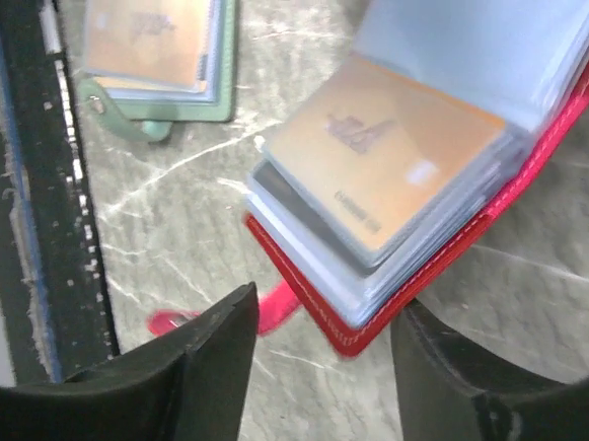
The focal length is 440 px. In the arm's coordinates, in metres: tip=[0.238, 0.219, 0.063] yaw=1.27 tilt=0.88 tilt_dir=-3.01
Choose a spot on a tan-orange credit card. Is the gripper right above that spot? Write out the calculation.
Tan-orange credit card: at (379, 139)
Spot straight below the gripper: (321, 296)
Gap right in the picture ≈ 0.016 m
Gap up in the picture ≈ 0.052 m
Picture right, in the arm's axes = (cos(yaw), sin(yaw)) = (cos(1.27), sin(1.27)) = (0.296, 0.955)
Picture up, in the arm's axes = (-sin(yaw), cos(yaw)) = (-0.955, 0.296)
Move = gap right × picture right + gap up × picture up = 0.016 × (0.296, 0.955) + 0.052 × (-0.955, 0.296) = (-0.045, 0.031) m
Goal = tip + move = (0.238, 0.219) + (-0.045, 0.031) = (0.193, 0.250) m
Length of the move = √((-0.045)² + 0.031²) = 0.055 m
Lined up (within 0.02 m)? 0.055 ≥ 0.02, so no
